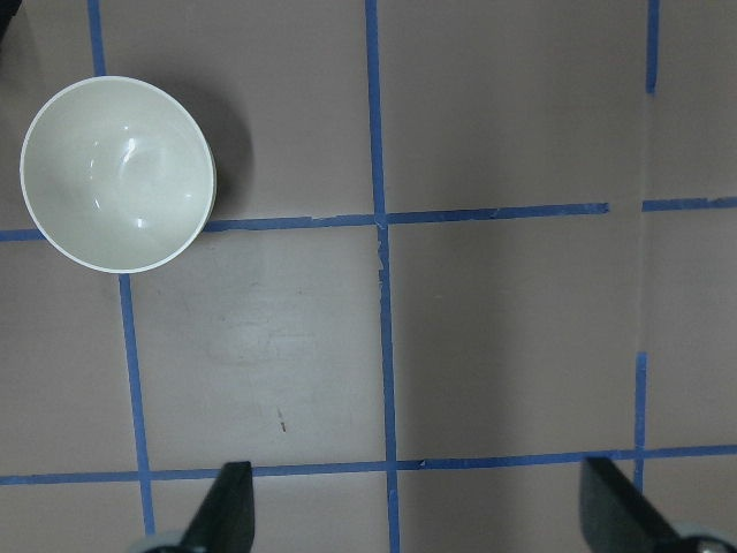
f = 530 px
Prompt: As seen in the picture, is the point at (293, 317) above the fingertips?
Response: Yes.

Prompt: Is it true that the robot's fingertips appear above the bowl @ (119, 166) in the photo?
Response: No.

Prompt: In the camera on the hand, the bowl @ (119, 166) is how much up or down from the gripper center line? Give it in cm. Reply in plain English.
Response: Viewed through the wrist-mounted camera, the bowl is displaced vertically from the gripper's boresight by 12.1 cm up.

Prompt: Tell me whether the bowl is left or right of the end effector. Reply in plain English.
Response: Aligning the TCP with the bowl requires a shift to the left.

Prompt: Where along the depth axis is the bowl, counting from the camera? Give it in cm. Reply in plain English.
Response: Relative to the camera, the bowl sits at a depth of 47.4 cm.

